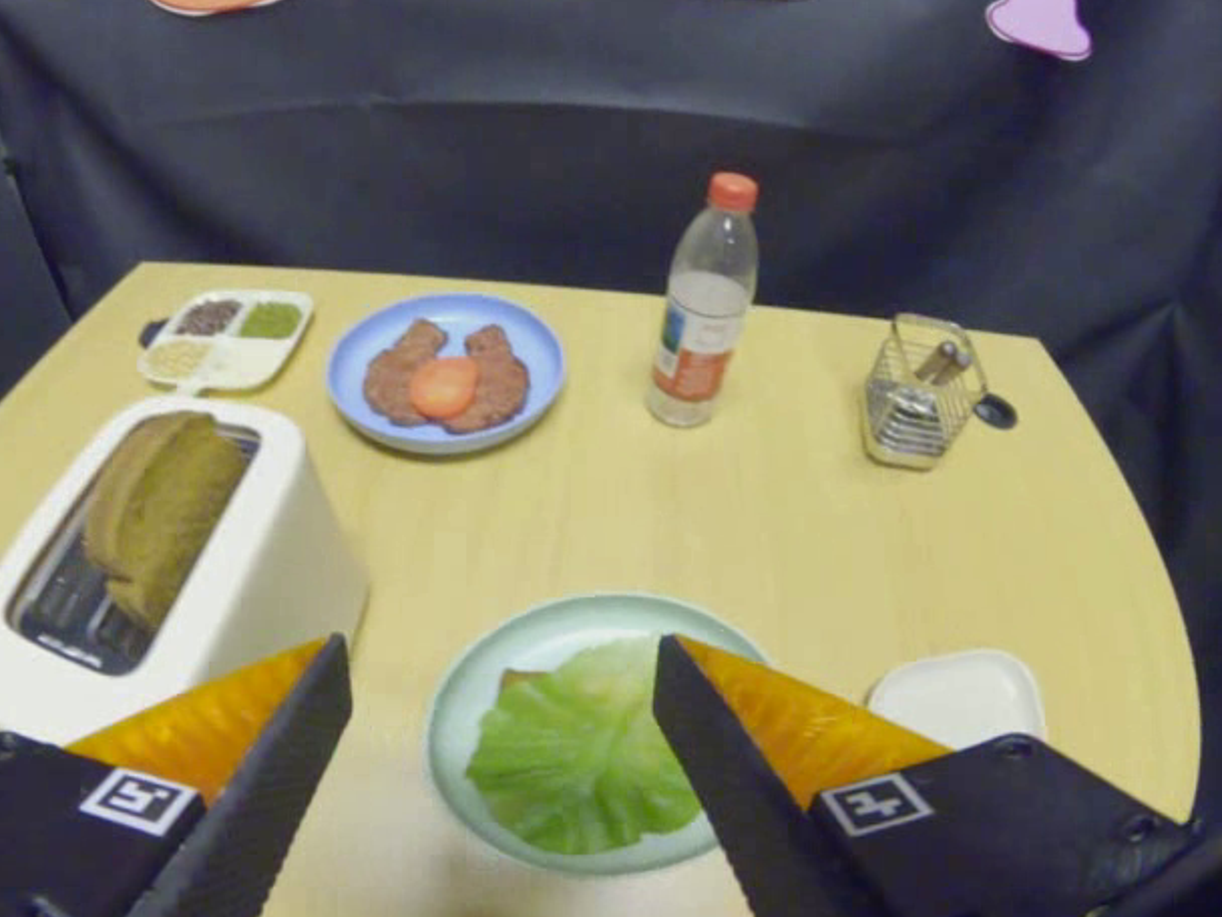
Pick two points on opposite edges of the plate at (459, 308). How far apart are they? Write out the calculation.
True size ≈ 20.3 cm
Edges: (328, 374), (563, 374)
Size in the image = 563 - 328 = 235 px
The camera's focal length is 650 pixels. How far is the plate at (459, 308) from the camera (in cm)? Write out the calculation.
Depth = focal length * true size / size in the image = 650 * 20.3 / 235 = 56.1 cm
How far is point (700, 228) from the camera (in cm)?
42.6
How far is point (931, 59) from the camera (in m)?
0.555
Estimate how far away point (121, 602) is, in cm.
19.9
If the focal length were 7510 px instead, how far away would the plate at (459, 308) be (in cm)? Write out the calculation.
Depth = focal length * true size / size in the image = 7510 * 20.3 / 235 = 648.7 cm
